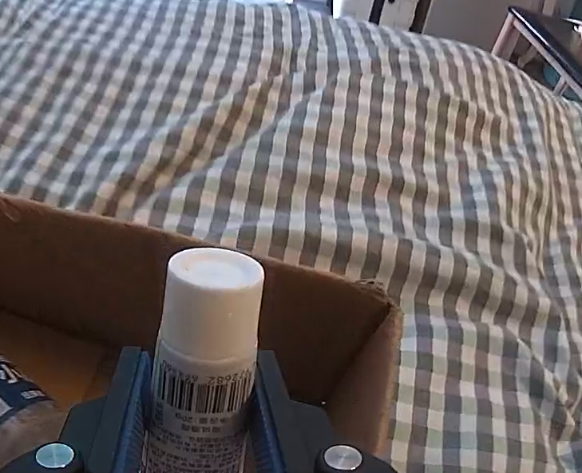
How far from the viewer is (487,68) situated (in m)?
0.433

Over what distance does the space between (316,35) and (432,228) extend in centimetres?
22.7

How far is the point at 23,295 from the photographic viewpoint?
0.209 m

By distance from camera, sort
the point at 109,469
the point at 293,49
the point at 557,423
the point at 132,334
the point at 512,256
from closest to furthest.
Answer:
the point at 109,469 < the point at 132,334 < the point at 557,423 < the point at 512,256 < the point at 293,49

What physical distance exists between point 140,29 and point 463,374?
37.9cm

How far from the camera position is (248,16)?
0.446m

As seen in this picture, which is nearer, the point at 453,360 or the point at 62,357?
the point at 62,357

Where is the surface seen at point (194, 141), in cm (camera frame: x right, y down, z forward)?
(-6.5, -6.5, 32.9)

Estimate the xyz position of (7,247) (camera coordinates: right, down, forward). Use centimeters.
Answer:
(-11.6, 0.5, 18.0)

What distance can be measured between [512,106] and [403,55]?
0.370 feet

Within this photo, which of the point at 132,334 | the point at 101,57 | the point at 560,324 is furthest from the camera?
the point at 101,57

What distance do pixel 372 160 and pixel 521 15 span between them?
4.335 feet

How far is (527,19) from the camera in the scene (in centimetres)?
129.1

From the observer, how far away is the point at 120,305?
0.646 ft

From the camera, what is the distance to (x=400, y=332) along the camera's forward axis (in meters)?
0.151

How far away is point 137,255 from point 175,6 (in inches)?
14.11

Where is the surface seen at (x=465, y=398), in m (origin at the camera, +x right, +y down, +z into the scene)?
(0.099, 0.087, 0.249)

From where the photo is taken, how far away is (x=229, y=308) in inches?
3.69

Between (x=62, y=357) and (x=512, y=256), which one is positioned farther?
(x=512, y=256)

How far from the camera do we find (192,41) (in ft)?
1.319

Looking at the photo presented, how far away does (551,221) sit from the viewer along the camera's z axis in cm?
35.5

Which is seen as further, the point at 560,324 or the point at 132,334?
the point at 560,324

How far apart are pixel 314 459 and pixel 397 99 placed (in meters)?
0.345
